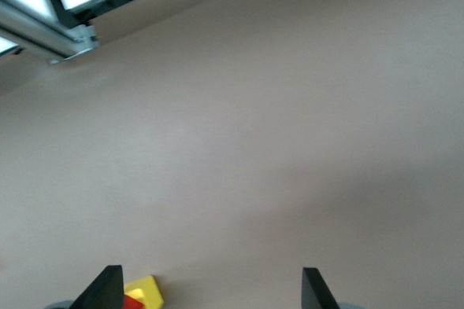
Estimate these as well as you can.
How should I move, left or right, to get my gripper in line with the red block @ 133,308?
left
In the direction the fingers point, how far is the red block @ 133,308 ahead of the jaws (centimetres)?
24.3
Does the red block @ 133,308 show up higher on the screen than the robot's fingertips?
no
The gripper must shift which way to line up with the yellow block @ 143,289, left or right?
left
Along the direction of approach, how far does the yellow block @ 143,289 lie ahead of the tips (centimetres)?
27.1
